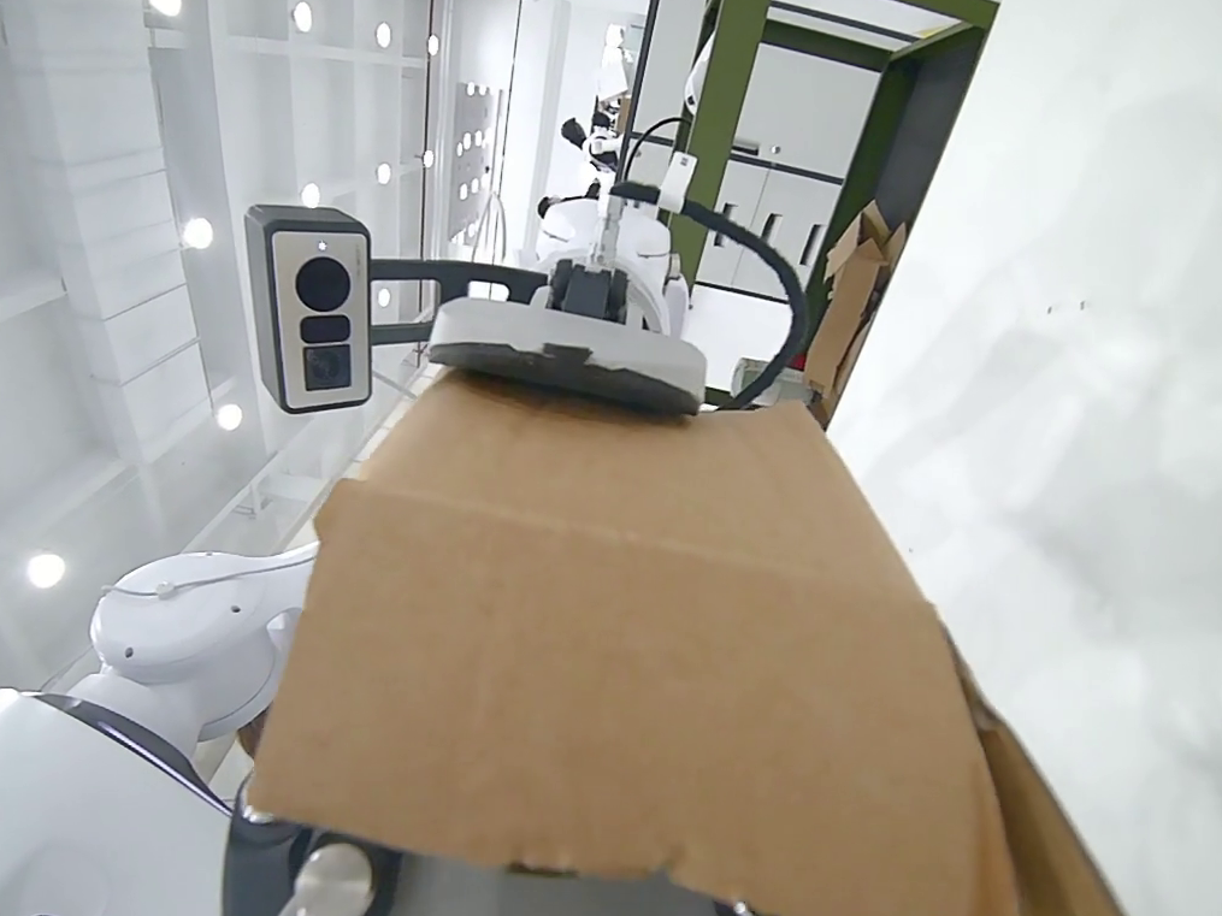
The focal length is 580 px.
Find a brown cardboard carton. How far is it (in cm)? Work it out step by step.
Position in the image: (586, 637)
Endpoints: (313, 574), (964, 695)
Size in the image = sqrt((964 - 313)^2 + (695 - 574)^2) = 662 px
Real size ≈ 7.5 cm
Distance = focal length * real size / size in the image = 580 * 7.5 / 662 = 6.6 cm
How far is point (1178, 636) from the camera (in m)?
0.207
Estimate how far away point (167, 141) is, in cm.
390.6
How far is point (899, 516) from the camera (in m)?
0.422
